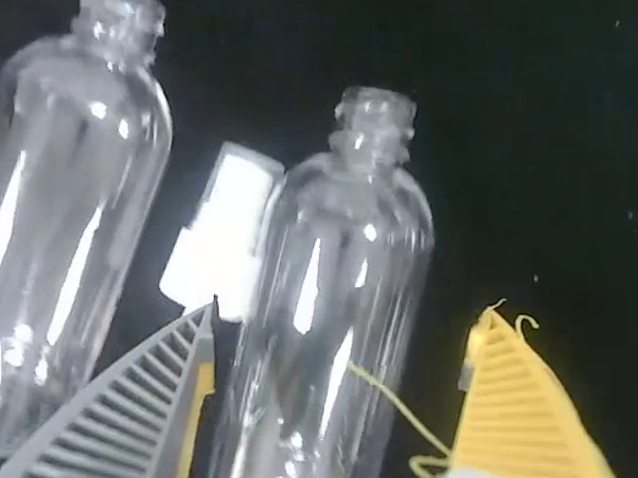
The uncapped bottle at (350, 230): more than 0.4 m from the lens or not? no
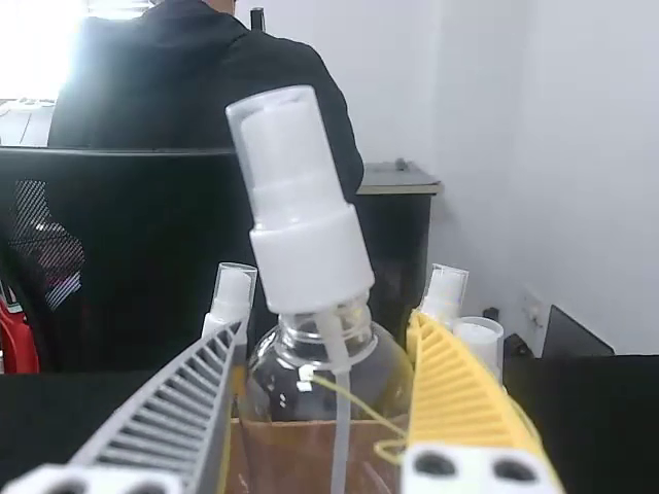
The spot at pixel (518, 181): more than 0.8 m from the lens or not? yes
